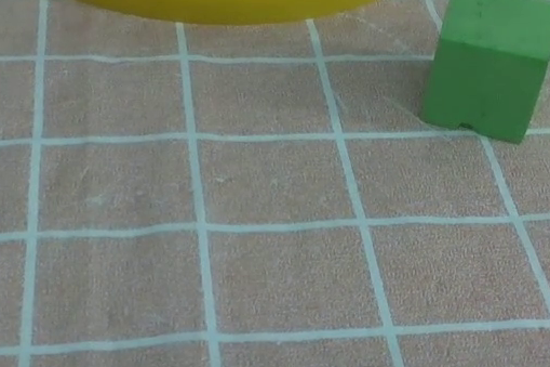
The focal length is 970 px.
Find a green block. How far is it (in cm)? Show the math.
Pixel: (494, 52)
Endpoints: (437, 50), (544, 74)
Apparent span = √((544 − 437)² + (74 − 50)²) = 110 px
Real span ≈ 3.4 cm
Depth = focal length × real span ÷ apparent span = 970 × 3.4 ÷ 110 = 30.0 cm
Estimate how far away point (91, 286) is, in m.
0.266
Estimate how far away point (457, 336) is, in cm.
26.6
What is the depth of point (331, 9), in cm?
36.3
